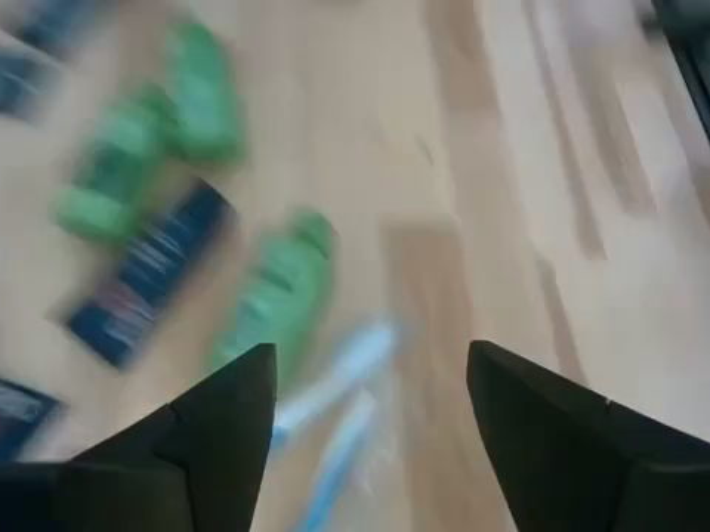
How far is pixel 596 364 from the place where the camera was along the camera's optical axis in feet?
0.900

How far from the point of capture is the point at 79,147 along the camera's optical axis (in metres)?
0.288

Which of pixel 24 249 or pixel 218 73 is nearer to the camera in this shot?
pixel 24 249

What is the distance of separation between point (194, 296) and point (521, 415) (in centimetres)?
21.4

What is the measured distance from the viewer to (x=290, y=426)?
24.2cm

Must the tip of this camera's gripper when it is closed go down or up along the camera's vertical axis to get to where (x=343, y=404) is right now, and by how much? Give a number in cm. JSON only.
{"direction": "down", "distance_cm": 5.3}

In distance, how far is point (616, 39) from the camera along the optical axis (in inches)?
14.82

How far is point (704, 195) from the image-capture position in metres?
0.328

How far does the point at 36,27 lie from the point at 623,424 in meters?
0.383

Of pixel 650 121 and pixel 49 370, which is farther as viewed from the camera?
pixel 650 121

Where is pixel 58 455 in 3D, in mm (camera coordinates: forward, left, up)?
(225, 145, -93)

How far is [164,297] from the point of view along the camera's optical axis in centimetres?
24.9

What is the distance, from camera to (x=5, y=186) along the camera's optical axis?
273 millimetres

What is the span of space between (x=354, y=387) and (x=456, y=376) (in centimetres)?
5.6

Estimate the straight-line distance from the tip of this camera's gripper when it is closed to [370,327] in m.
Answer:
0.159

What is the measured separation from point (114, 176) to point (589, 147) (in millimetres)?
303

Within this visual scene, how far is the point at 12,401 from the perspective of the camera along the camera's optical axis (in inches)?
8.76

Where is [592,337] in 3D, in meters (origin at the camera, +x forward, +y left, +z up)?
(0.281, -0.136, -0.041)

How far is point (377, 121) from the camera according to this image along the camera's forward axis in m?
0.321

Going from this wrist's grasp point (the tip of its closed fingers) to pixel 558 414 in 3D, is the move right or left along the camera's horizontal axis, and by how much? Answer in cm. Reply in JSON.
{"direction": "right", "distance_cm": 2.5}

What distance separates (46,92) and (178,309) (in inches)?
6.91

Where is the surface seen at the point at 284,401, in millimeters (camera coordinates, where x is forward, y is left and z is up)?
(247, 37, -70)

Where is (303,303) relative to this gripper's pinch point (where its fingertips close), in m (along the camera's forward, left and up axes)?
(0.136, 0.032, 0.000)

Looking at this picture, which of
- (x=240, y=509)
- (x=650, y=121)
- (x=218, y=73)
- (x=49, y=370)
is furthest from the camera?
(x=650, y=121)

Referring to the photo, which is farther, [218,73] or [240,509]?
[218,73]

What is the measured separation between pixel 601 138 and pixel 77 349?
0.355 metres

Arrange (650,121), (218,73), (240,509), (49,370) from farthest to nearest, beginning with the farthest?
(650,121), (218,73), (49,370), (240,509)
